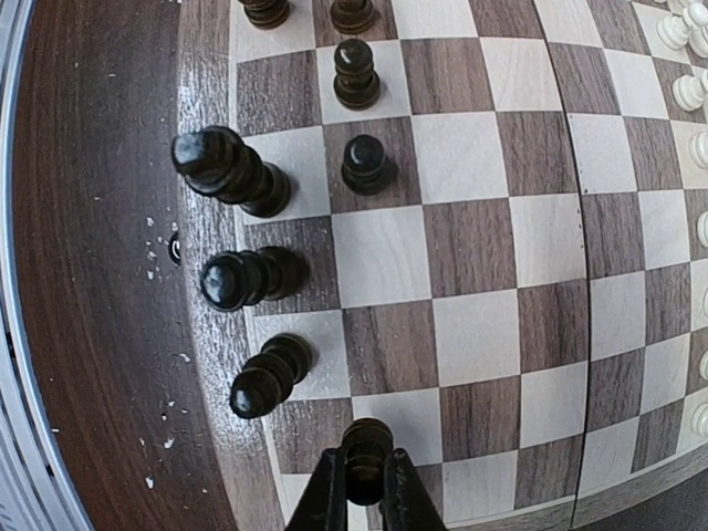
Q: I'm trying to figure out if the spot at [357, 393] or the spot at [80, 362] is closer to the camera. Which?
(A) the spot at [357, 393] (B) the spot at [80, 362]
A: A
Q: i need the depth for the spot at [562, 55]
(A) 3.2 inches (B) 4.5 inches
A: B
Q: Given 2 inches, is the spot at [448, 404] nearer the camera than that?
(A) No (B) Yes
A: A
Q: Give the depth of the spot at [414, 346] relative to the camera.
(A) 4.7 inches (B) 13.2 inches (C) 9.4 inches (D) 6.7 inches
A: A
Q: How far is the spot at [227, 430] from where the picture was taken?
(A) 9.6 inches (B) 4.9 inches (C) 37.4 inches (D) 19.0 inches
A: B
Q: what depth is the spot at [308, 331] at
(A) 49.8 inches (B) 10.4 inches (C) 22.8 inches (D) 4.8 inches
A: D
